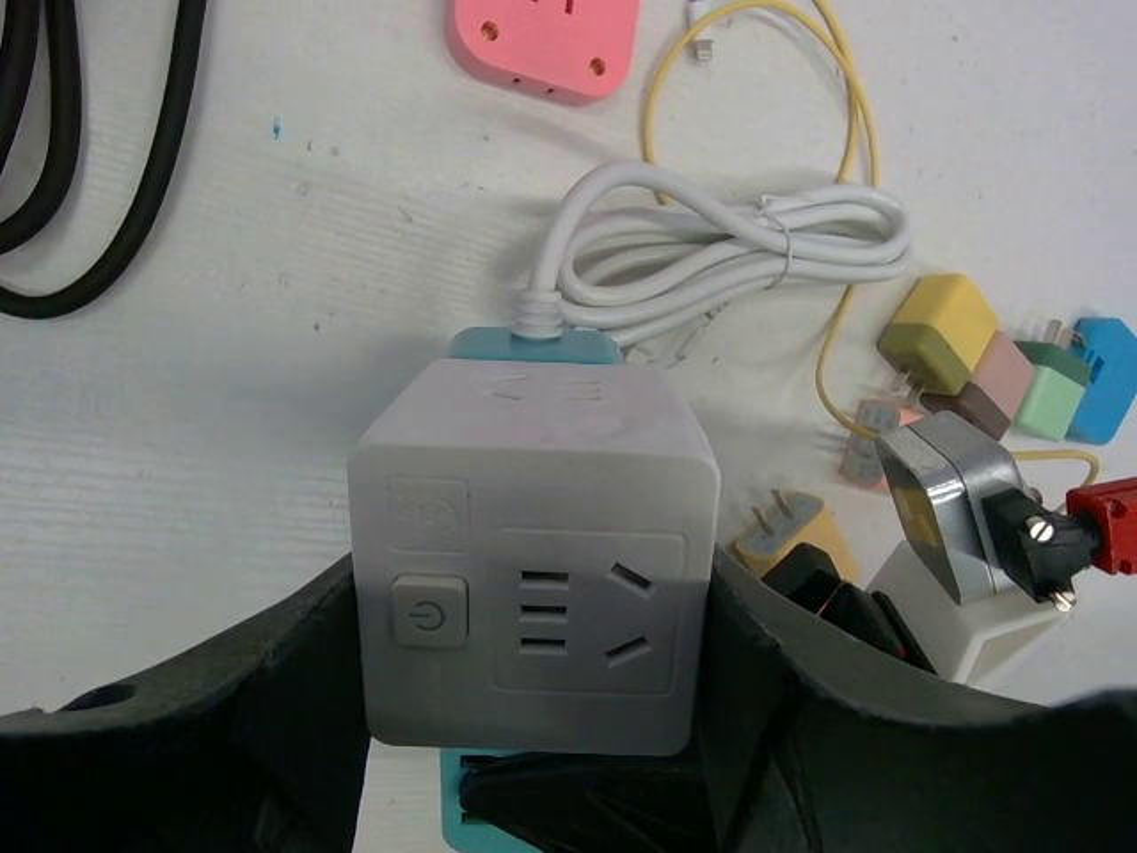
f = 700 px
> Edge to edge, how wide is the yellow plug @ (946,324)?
4.5 centimeters.
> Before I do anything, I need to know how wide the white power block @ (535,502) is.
5.7 centimeters.
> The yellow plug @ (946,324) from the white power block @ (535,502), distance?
28.0 centimeters.
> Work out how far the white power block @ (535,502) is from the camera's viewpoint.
10.9 centimeters.
